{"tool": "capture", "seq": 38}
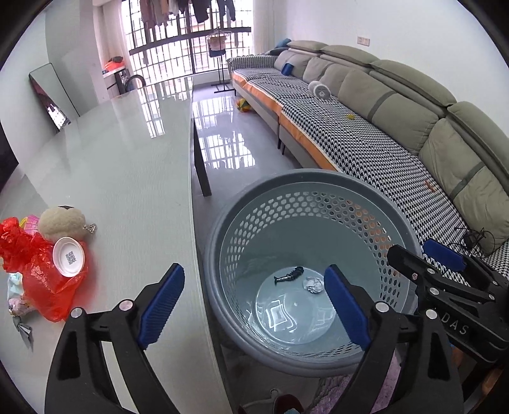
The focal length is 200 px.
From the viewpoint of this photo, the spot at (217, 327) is 15.2 centimetres away.
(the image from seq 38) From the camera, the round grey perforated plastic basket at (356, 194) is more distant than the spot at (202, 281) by 10.5 centimetres.
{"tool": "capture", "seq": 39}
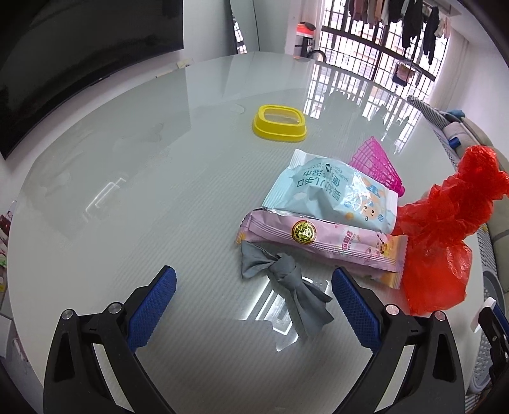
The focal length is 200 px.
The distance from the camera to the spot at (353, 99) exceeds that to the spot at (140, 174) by 20.4 centimetres.
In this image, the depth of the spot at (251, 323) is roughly 11.3 centimetres.
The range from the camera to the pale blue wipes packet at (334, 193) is 12.9 centimetres.
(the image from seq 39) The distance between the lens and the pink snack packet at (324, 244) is 11.5 centimetres.
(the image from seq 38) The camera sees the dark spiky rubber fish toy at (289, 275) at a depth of 43.5 centimetres.
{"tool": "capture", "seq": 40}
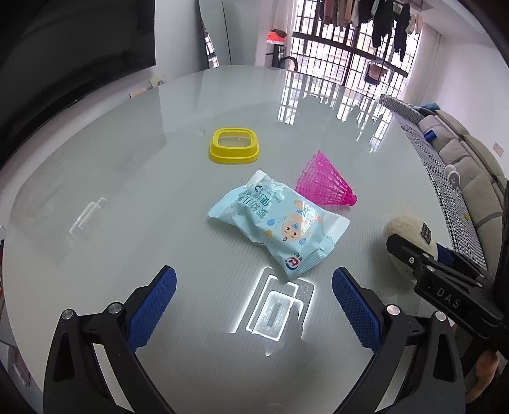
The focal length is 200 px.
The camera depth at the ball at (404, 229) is 14.8 centimetres.
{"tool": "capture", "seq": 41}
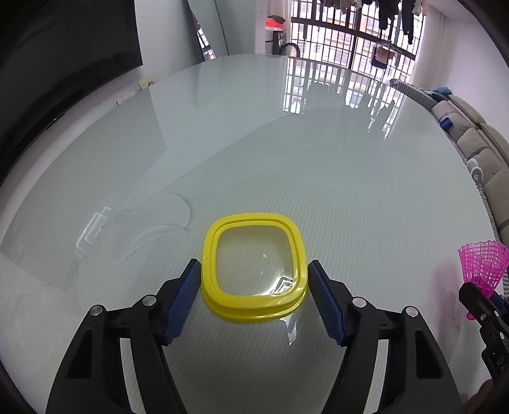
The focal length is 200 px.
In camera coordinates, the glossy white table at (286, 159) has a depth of 19.3 centimetres.
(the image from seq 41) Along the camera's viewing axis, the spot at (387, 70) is 209.4 centimetres out.
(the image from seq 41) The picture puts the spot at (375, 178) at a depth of 18.3 centimetres.
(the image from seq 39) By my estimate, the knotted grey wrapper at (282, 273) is 11.9 centimetres from the camera.
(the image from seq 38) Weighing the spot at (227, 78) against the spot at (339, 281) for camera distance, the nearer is the spot at (339, 281).
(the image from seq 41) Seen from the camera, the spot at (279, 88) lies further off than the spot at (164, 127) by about 9.2 centimetres.
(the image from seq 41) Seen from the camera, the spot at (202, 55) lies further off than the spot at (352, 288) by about 129.4 centimetres.
